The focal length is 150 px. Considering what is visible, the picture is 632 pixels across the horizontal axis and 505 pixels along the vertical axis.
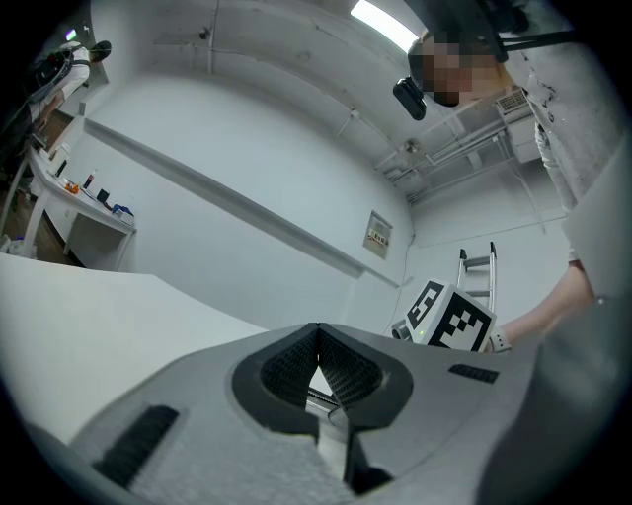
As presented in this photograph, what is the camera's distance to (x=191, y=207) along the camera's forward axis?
1.17 metres

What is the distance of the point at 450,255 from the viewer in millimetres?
1571

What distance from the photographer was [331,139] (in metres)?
1.87

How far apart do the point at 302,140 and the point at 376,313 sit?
2474mm

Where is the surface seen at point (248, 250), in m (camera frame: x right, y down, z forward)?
(-0.668, -0.013, 1.382)

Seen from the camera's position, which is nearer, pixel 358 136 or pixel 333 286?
pixel 333 286

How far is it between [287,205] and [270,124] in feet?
3.80

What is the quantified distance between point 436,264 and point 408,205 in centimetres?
129.7

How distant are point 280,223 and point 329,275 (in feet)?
2.65

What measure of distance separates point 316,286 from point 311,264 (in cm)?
25.1

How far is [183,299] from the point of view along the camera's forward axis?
1.107 feet

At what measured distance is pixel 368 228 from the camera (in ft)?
6.32

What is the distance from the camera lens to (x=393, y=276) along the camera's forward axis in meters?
2.00

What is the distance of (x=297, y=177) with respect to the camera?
60.88 inches

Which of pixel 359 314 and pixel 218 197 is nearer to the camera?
pixel 218 197

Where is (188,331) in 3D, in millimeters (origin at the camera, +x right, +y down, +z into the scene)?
(-251, 158, 216)

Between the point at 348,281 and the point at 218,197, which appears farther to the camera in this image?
the point at 348,281

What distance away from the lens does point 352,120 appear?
1684mm

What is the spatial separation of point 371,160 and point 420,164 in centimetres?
78.8

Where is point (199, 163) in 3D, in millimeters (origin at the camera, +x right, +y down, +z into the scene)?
(-1141, -865, 1110)

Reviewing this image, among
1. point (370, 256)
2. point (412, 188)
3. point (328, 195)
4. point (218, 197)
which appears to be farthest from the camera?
point (412, 188)

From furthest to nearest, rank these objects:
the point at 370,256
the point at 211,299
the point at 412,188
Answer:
the point at 412,188
the point at 370,256
the point at 211,299

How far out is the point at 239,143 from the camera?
129.9 cm
